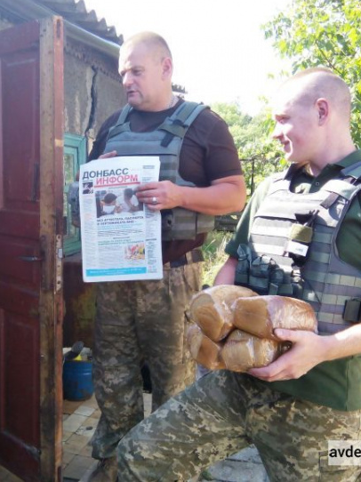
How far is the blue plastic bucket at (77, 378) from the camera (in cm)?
385.4
